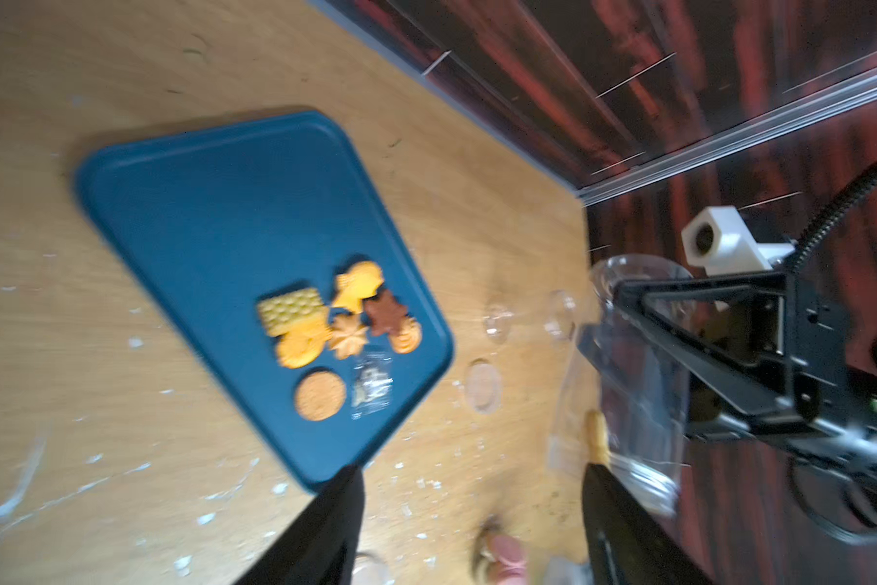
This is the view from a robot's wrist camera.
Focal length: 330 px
Taking the top-left corner as the origin, which would have the maximum y pixel coordinate, the brown star or the tan cookie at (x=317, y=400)? The tan cookie
If the camera swivels sideways, in which direction, right or left, is the blue tray at (x=237, y=212) lost before it is ever centred? Right
Which of the brown star or the tan cookie sits with a smaller gap to the image's upper border? The brown star
